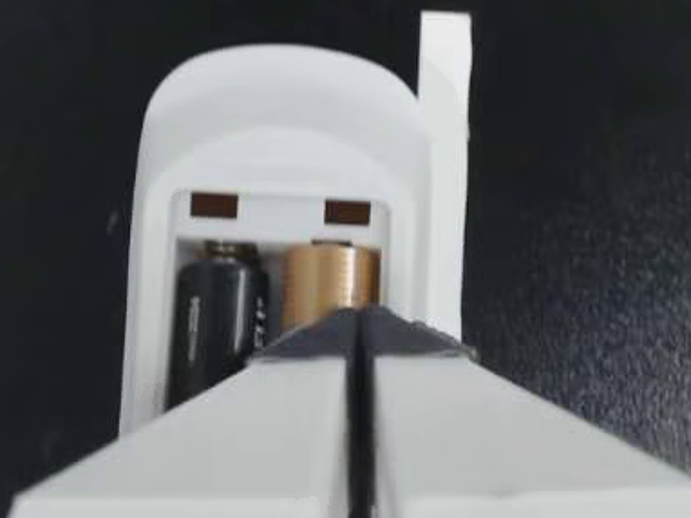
Query: What distance is the surface at (x=420, y=109) from the camera at (cm)? Leave out the unit.
Result: 20.1
Query: From the camera, how far is the thin white strip near (x=445, y=107) (cm)? Leave out the unit.
Result: 20.1
Query: What's the distance between the thin white strip near (x=445, y=107) and the surface at (x=185, y=263) (cm)? Leave out the unit.
Result: 5.4
